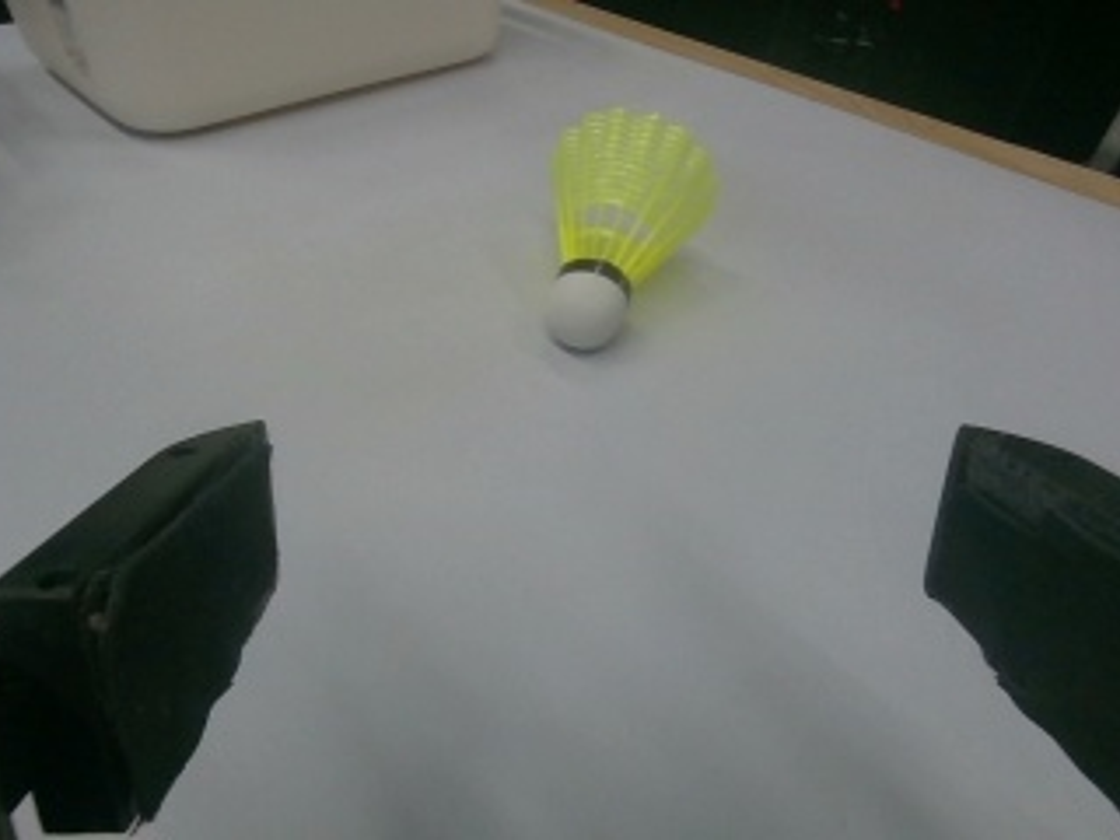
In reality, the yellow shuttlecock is 4.8 cm wide.
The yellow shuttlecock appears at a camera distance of 26.5 cm.
